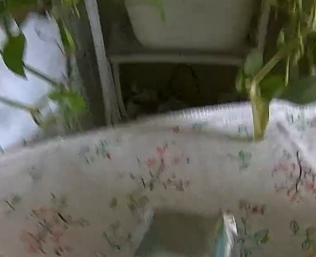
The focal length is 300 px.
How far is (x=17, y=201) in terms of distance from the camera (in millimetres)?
228

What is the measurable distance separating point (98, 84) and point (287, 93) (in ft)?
1.137

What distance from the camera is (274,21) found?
1.184 ft

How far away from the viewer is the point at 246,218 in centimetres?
19.7

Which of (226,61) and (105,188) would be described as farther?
(226,61)

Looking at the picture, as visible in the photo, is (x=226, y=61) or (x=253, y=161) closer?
(x=253, y=161)

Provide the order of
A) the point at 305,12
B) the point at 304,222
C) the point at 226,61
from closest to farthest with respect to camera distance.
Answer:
the point at 305,12, the point at 304,222, the point at 226,61

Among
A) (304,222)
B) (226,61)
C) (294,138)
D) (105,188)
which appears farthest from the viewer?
(226,61)

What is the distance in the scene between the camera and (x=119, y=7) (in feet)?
1.501

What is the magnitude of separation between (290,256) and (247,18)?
347 mm

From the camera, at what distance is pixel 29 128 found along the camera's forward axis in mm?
349

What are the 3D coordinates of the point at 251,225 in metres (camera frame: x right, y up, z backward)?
(0.064, -0.064, -0.193)

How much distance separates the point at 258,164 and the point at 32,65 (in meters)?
0.287

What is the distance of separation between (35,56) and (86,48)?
0.417 feet

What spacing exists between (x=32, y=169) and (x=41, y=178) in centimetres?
1.7

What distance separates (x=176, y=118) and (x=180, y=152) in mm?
43

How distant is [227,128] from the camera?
10.71 inches

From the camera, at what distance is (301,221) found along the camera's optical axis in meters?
0.191

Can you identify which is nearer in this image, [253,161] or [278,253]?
[278,253]

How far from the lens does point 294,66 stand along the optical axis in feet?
0.723

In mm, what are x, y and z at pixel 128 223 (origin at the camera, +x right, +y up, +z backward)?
(-21, -65, -203)

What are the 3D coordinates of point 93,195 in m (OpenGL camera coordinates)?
(-0.049, -0.050, -0.225)

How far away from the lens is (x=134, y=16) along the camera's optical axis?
45.6 centimetres
